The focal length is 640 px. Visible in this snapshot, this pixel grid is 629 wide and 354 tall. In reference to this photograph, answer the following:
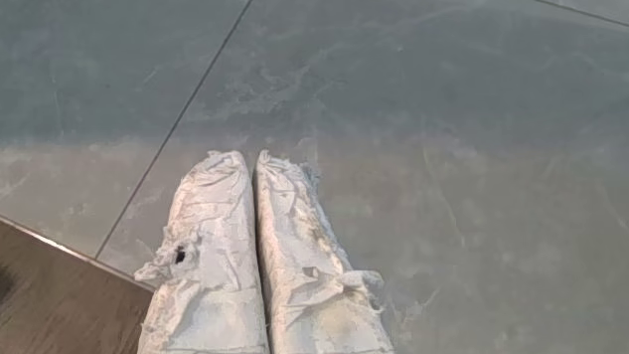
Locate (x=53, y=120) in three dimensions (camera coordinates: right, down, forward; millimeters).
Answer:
(-355, -78, 829)

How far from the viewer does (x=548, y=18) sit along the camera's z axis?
96.9 centimetres

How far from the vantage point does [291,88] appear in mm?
882

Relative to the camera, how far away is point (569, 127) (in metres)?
0.882

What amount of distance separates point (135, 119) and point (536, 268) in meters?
0.524

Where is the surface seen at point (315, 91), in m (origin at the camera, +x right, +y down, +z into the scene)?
(-0.004, -0.113, 0.883)

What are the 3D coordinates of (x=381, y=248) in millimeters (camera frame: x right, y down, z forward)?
(74, 84, 778)

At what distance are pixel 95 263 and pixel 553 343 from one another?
523mm

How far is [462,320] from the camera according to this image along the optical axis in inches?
29.32

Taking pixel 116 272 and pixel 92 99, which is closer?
pixel 116 272

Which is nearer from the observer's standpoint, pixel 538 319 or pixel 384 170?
pixel 538 319

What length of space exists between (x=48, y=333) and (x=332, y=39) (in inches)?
21.61

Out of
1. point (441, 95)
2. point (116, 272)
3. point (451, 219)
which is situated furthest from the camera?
point (441, 95)

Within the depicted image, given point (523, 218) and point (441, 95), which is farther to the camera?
point (441, 95)

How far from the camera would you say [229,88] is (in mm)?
875

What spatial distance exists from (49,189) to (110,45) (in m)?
0.242

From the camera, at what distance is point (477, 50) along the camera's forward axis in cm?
93.4

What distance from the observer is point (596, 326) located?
75.6 cm

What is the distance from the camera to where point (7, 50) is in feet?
2.895

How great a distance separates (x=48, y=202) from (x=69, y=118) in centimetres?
12.8

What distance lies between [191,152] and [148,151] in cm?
5.6

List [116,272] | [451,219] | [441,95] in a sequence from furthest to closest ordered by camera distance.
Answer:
[441,95] > [451,219] > [116,272]

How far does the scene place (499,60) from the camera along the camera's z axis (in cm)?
92.8
